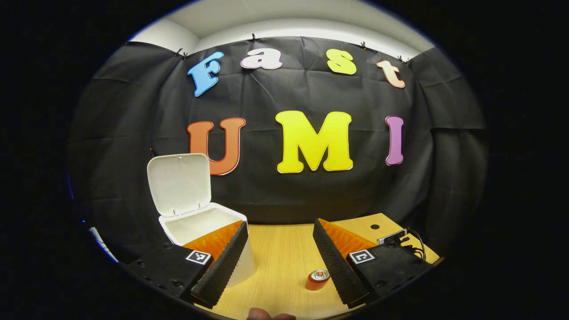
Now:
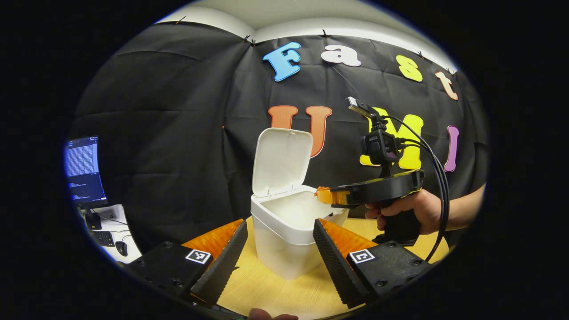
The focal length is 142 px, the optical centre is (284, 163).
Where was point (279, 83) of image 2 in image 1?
[198, 98]
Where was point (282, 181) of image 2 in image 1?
[186, 201]
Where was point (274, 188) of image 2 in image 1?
[180, 208]
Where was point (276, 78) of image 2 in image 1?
[196, 93]
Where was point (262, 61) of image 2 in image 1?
[187, 75]
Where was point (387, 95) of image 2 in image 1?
[306, 95]
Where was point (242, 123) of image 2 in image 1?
[166, 144]
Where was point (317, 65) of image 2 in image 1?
[235, 74]
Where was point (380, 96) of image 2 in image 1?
[298, 97]
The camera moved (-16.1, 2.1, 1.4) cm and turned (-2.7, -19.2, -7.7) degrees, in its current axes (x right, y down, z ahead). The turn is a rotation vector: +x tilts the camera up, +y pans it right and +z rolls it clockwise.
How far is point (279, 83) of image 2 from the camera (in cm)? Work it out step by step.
In image 1: (198, 98)
Lens distortion: too large to triangulate
Estimated depth: about 64.5 cm
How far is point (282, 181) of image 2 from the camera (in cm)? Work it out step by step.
In image 1: (186, 201)
Lens distortion: too large to triangulate
Estimated depth: about 37.3 cm
